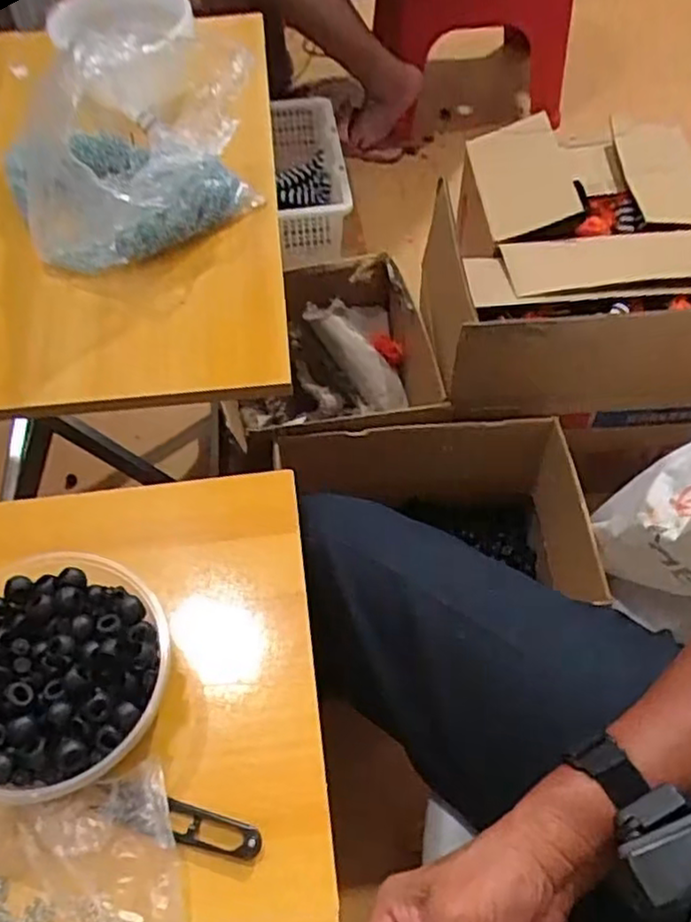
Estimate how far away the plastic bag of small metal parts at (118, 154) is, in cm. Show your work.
Edge pixels: (11, 197), (259, 197)
Physical span: about 21.7 cm
Apparent span = 259 - 11 = 248 px
Focal length: about 690 px
Depth = focal length * physical span / apparent span = 690 * 21.7 / 248 = 60.4 cm
